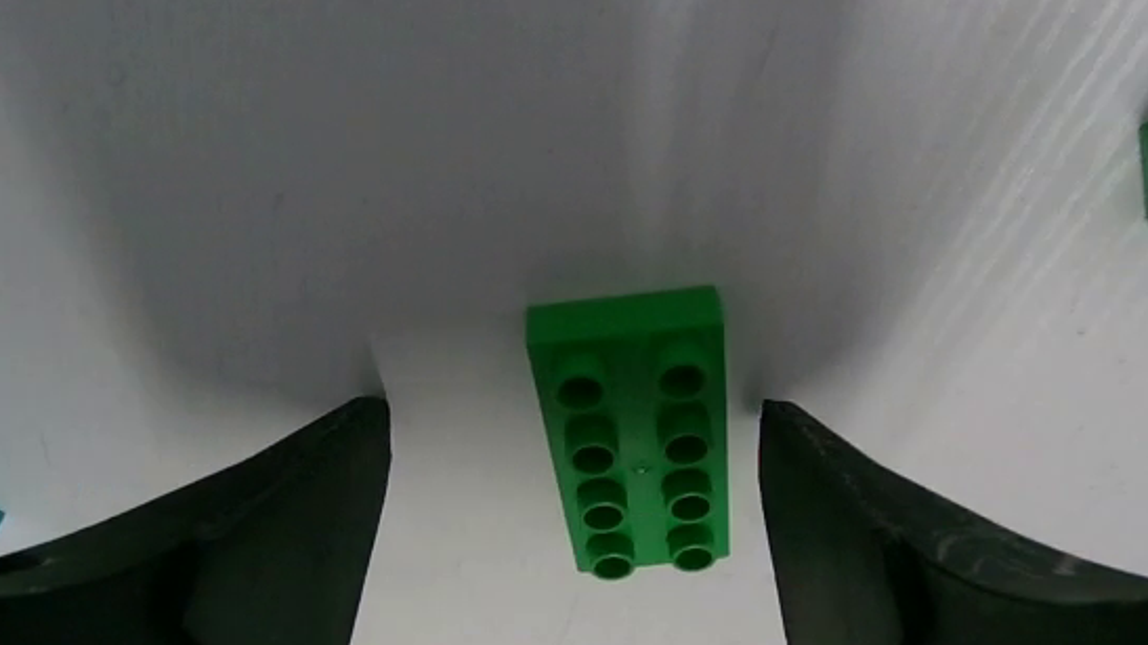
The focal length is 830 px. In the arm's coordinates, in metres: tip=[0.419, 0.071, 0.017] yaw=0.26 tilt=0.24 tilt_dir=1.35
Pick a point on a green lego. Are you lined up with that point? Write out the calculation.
Green lego: pixel (630, 368)
Going straight down, the gripper lands at: (569, 415)
Offset right in the image ≈ 0.010 m
Offset up in the image ≈ 0.017 m
Image right, in the arm's axes = (cos(yaw), sin(yaw)) = (cos(0.26), sin(0.26)) = (0.966, 0.257)
Image up, in the arm's axes = (-sin(yaw), cos(yaw)) = (-0.257, 0.966)
Move = offset right × image right + offset up × image up = 0.010 × (0.966, 0.257) + 0.017 × (-0.257, 0.966) = (0.005, 0.019) m
New position = tip + move = (0.419, 0.071) + (0.005, 0.019) = (0.424, 0.090) m
Distance to move = √(0.005² + 0.019²) = 0.01965 m
Lined up (within 0.02 m)? 0.01965 < 0.02, so yes
